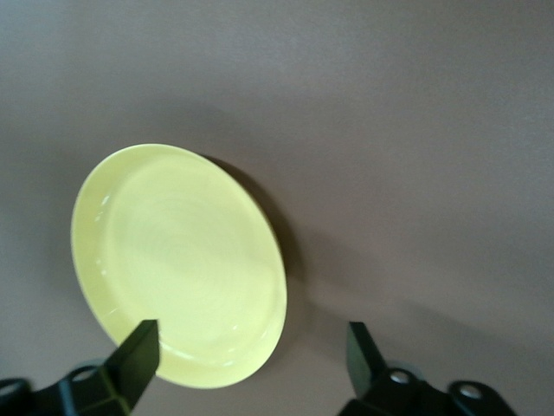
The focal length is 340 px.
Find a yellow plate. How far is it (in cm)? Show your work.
Location: (174, 246)
Endpoints: (89, 175), (269, 356)
Apparent size = sqrt((269 - 89)^2 + (356 - 175)^2) = 255 px
Physical size ≈ 18.1 cm
Depth = focal length * physical size / apparent size = 340 * 18.1 / 255 = 24.1 cm
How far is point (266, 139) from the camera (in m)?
0.206
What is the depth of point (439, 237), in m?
0.183
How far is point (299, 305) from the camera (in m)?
0.223
